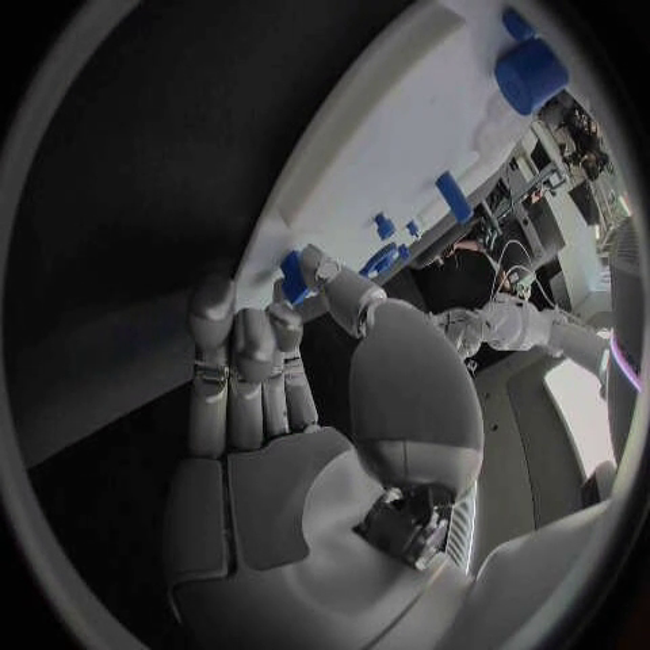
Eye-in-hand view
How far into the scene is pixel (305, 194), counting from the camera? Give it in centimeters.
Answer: 6.9 cm
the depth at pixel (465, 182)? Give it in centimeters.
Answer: 17.2 cm
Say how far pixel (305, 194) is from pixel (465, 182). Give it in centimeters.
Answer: 25.3 cm
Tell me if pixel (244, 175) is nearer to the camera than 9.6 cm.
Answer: yes
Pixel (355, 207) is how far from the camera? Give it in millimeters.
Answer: 95 mm
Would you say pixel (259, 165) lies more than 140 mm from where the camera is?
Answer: no
